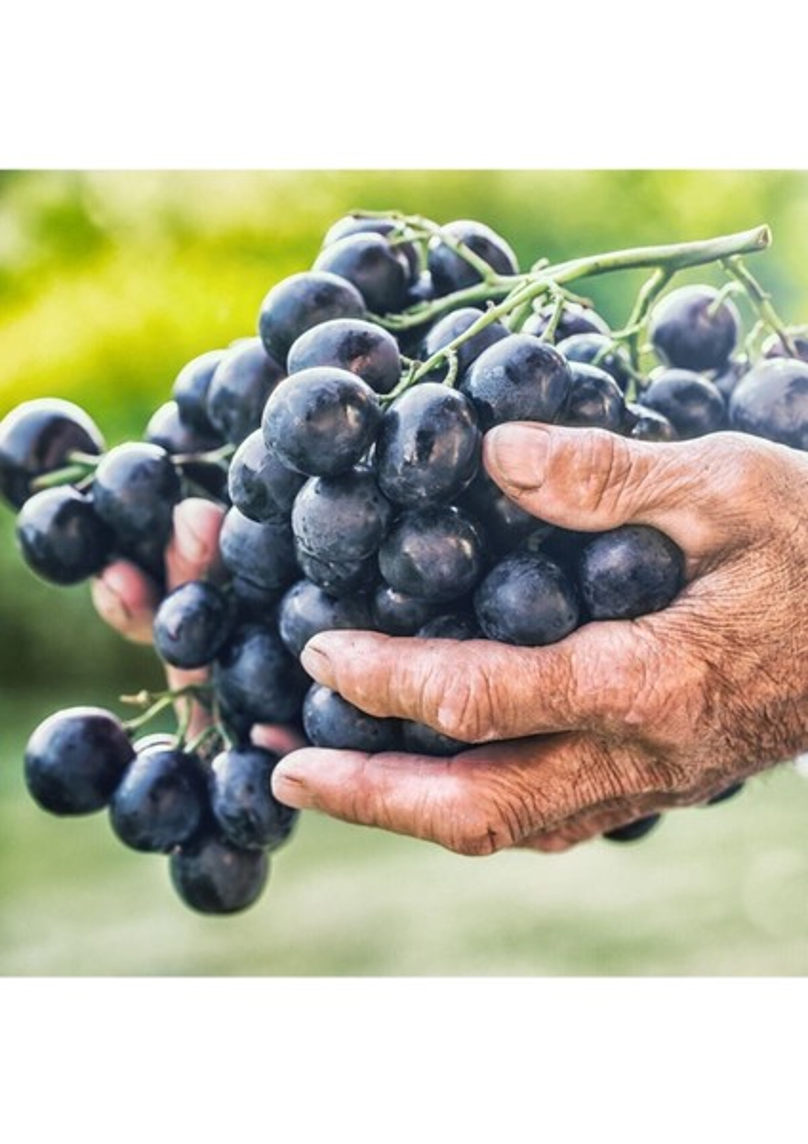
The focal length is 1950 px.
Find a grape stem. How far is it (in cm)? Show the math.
Pixel: (568, 273)
Endpoints: (385, 326), (770, 239)
Size in the image = √((770 − 385)² + (326 − 239)²) = 395 px
Physical size ≈ 8.7 cm
Depth = focal length × physical size / size in the image = 1950 × 8.7 / 395 = 42.9 cm
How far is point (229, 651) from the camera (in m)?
0.45
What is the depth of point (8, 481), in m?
0.48
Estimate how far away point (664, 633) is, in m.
0.41
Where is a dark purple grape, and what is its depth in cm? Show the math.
Pixel: (321, 420)
Endpoints: (265, 441), (378, 401)
Size in the image = √((378 − 265)² + (441 − 401)²) = 120 px
Physical size ≈ 2.3 cm
Depth = focal length × physical size / size in the image = 1950 × 2.3 / 120 = 37.4 cm
